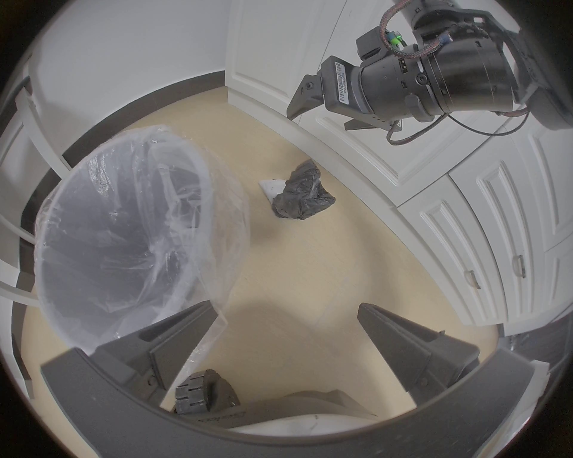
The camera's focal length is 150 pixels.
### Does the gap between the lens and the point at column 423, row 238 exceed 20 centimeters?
Yes.

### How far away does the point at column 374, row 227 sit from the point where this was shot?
47 centimeters.

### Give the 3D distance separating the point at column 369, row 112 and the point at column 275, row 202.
27 centimeters.

